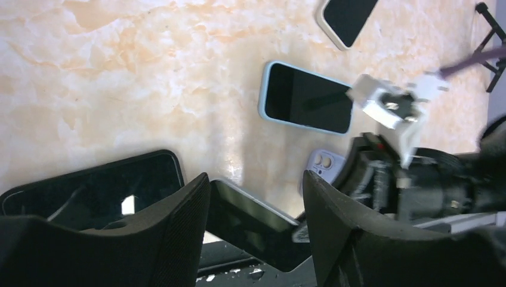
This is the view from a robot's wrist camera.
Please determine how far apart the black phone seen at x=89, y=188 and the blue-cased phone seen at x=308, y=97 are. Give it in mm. About 271 millimeters
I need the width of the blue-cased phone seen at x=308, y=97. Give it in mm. About 75 millimeters
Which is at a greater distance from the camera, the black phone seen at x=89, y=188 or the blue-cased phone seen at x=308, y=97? The blue-cased phone
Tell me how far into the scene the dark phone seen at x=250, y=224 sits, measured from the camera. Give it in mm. About 269 millimeters
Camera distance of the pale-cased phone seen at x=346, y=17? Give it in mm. About 368 millimeters
